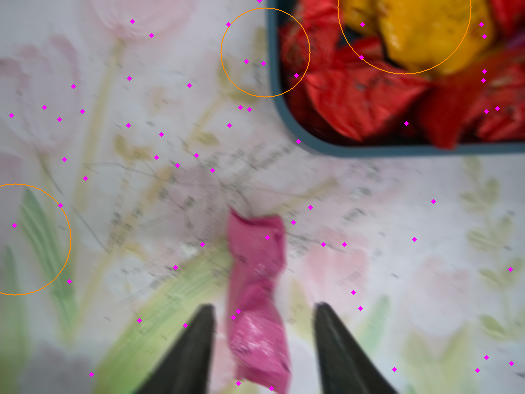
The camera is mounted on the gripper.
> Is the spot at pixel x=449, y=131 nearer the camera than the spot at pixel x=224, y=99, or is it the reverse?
The spot at pixel x=449, y=131
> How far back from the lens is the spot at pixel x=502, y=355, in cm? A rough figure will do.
Around 19 cm
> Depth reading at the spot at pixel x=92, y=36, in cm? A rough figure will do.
Around 21 cm
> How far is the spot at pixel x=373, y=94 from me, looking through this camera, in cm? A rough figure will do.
Around 14 cm
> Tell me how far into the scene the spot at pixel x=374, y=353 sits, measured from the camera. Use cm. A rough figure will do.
Around 20 cm
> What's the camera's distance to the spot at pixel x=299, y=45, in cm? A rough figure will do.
Around 15 cm
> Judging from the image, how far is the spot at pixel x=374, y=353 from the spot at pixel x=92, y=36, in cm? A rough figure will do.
Around 38 cm
